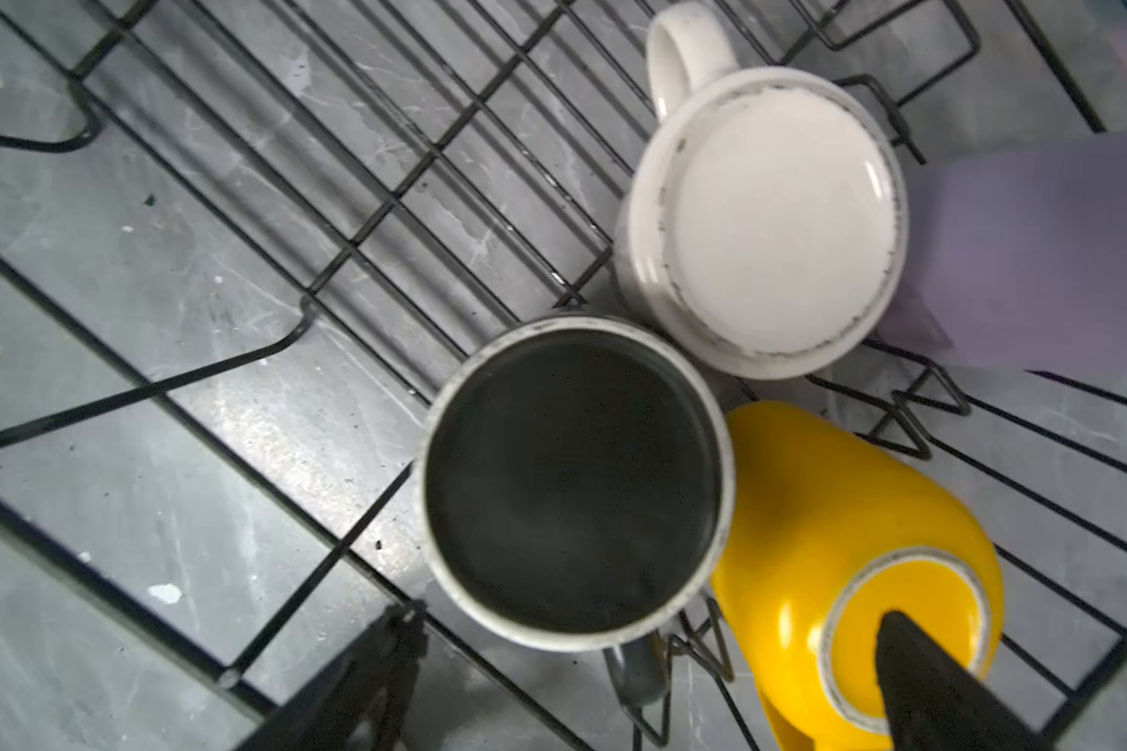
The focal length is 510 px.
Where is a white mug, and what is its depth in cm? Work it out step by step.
Position in the image: (767, 226)
Opposite edges: (633, 176), (908, 221)
Size in the image = √((908 - 633)² + (221 - 176)²) = 279 px
Real size ≈ 7.8 cm
Depth = focal length · real size / size in the image = 510 · 7.8 / 279 = 14.3 cm
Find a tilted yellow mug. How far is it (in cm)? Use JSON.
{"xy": [821, 538], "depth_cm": 13.9}
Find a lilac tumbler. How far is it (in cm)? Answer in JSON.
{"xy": [1096, 248], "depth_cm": 14.2}
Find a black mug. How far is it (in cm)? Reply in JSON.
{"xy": [571, 483], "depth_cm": 12.6}
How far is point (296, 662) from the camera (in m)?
0.242
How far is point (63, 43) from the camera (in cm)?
20.5
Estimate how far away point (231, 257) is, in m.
0.221
